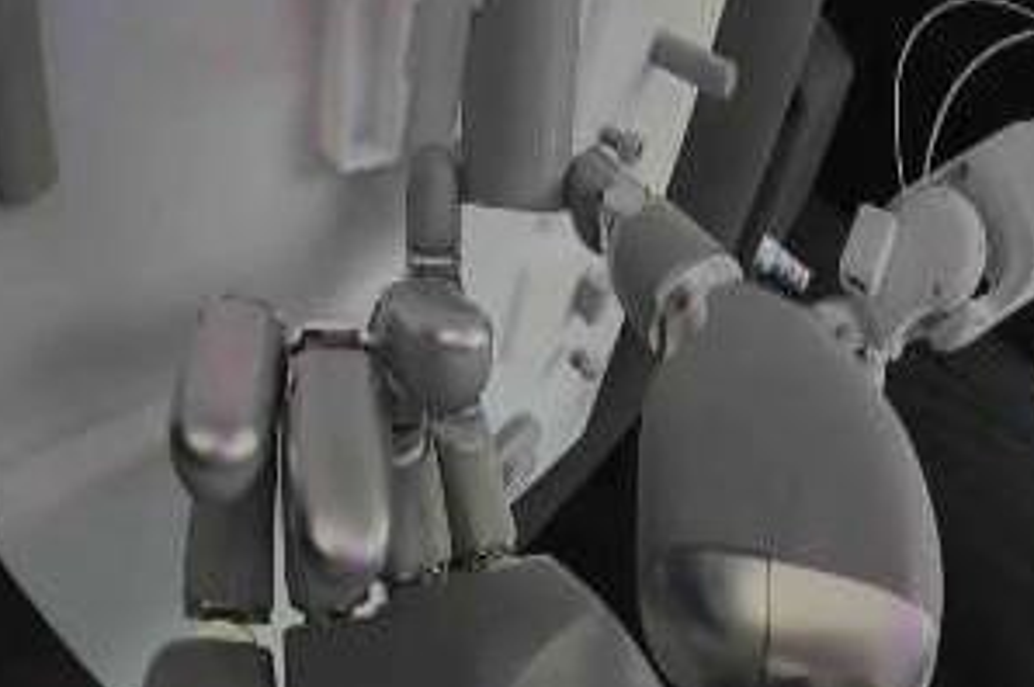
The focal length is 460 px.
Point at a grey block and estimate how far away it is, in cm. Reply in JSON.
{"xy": [522, 71], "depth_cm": 11.9}
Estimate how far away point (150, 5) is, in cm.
7.2
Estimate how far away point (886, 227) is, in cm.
27.4
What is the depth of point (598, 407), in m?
0.465
